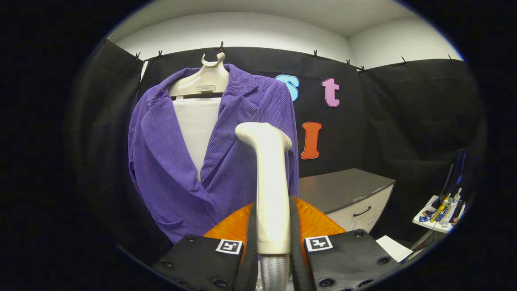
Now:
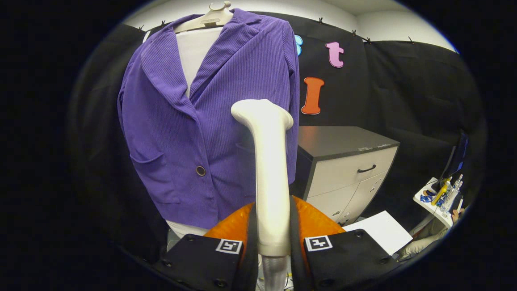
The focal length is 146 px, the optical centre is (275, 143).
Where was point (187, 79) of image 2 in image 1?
[195, 164]
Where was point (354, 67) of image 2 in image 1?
[350, 103]
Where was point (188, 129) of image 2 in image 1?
[205, 207]
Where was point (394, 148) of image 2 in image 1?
[390, 186]
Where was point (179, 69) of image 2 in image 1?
[185, 153]
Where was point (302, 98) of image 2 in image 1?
[301, 144]
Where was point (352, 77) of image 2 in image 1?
[348, 114]
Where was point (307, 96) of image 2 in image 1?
[306, 141]
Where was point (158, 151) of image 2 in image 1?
[179, 217]
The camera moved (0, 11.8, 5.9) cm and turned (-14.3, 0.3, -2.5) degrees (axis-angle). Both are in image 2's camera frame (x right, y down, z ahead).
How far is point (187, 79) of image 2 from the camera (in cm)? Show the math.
Match in image 1: (195, 164)
Lens distortion: too large to triangulate
Depth by eye ≈ 23.0 cm
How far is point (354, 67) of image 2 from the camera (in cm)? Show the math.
Match in image 1: (350, 103)
Lens distortion: too large to triangulate
Depth by eye ≈ 106.6 cm
